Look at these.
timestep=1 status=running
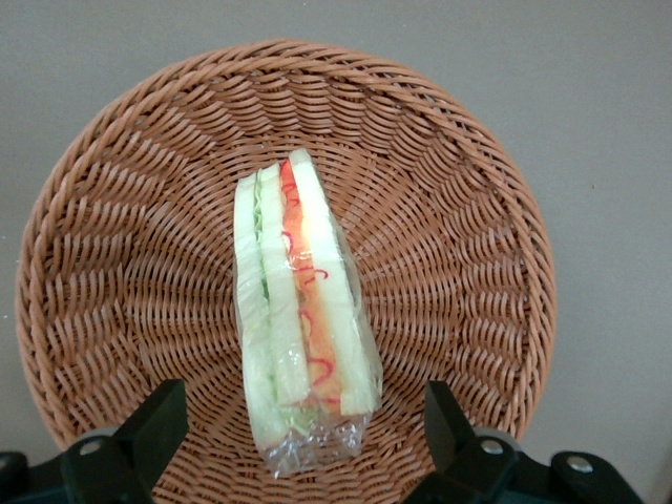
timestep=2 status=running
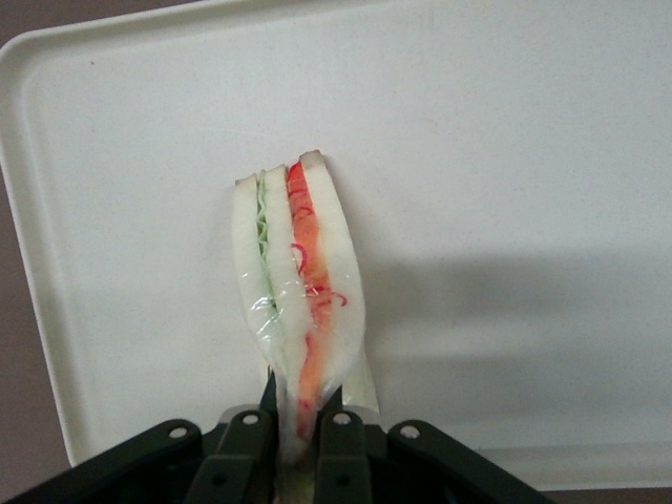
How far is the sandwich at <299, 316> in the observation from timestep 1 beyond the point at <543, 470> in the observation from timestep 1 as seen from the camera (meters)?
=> 0.059 m
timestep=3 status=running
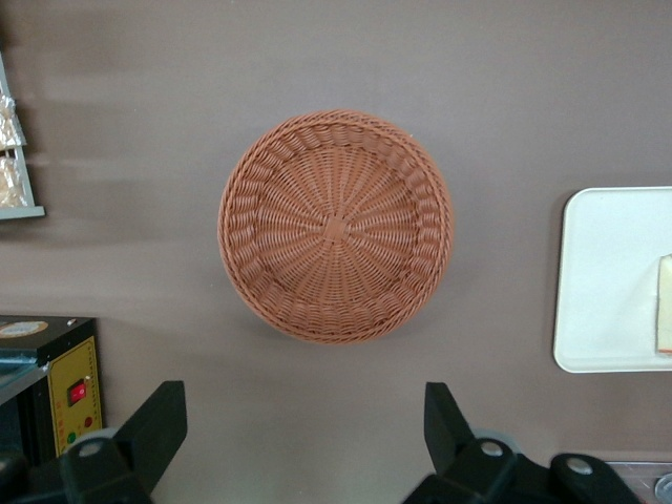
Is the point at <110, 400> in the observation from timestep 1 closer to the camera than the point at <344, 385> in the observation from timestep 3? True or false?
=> True
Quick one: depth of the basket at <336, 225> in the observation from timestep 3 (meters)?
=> 0.545 m
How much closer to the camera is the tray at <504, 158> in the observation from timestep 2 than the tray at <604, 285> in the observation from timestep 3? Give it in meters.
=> 0.369 m
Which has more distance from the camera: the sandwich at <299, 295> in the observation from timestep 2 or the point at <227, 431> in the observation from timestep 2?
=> The sandwich at <299, 295> in the observation from timestep 2
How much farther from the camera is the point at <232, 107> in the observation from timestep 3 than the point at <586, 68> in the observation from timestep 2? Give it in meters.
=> 0.341 m
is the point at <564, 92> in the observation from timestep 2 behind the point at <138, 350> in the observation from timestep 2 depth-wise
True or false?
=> False
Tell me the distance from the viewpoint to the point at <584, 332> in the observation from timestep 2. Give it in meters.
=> 0.212 m
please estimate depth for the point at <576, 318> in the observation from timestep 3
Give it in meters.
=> 0.582 m
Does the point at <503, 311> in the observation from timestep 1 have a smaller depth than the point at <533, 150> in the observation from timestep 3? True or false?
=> True
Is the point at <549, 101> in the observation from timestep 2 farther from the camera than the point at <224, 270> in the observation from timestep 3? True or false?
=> False
